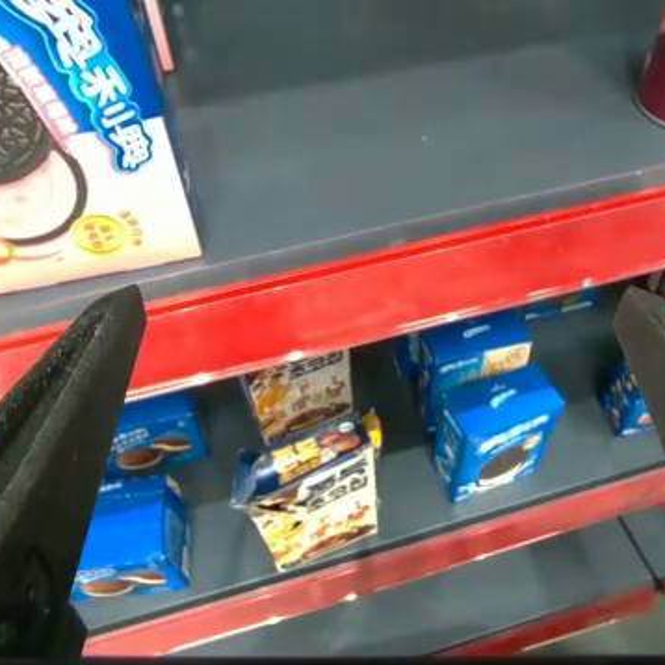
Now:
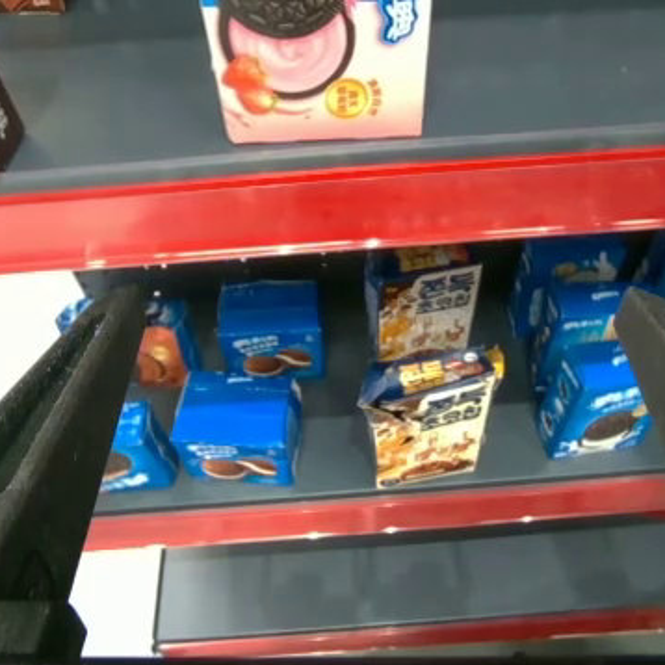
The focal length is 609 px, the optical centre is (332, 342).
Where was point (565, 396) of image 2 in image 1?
[453, 443]
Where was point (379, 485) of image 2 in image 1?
[281, 569]
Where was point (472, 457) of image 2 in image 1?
[372, 521]
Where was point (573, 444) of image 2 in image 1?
[471, 486]
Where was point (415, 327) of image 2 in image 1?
[292, 392]
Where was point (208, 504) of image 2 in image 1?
[97, 629]
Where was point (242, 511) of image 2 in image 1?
[136, 629]
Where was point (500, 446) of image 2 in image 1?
[402, 500]
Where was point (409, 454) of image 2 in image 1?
[303, 536]
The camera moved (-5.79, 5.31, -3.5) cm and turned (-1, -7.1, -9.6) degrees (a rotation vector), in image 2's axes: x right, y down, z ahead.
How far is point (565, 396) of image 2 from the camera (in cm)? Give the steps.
Match in image 1: (453, 443)
Lens distortion: small
With the camera's turn undone = (453, 443) rotated by (1, 7.1, 9.6) degrees = (514, 461)
Shift in y = 461 - 396 = 65 px
Pixels from centre = 461 - 342 = 119 px
Depth = (focal length × move down - pixels from centre × move ahead) / shift = (609 × 5.31 - 119 × (-3.5)) / 65 = (3233.79 - (-416.5)) / 65 = 3650.29 / 65 = 56.2 cm
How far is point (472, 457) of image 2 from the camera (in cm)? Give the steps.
Match in image 1: (372, 521)
Lens distortion: small
With the camera's turn undone = (372, 521) rotated by (1, 7.1, 9.6) degrees = (418, 522)
Shift in y = 522 - 457 = 65 px
Pixels from centre = 522 - 342 = 180 px
Depth = (focal length × move down - pixels from centre × move ahead) / shift = (609 × 5.31 - 180 × (-3.5)) / 65 = (3233.79 - (-630)) / 65 = 3863.79 / 65 = 59.4 cm
